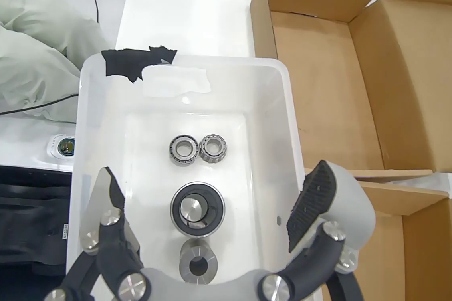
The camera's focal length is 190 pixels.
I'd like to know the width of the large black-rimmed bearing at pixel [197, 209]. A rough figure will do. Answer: 5 cm
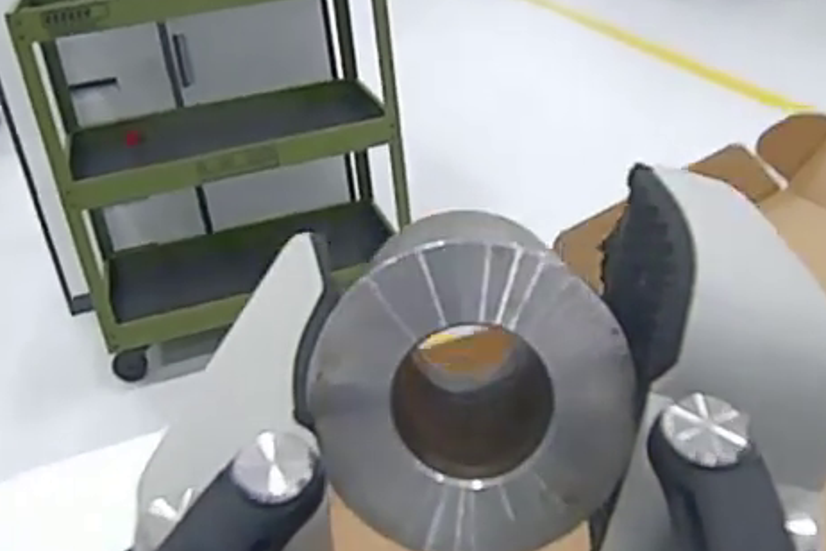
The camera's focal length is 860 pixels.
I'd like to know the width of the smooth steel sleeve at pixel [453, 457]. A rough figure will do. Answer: 4 cm
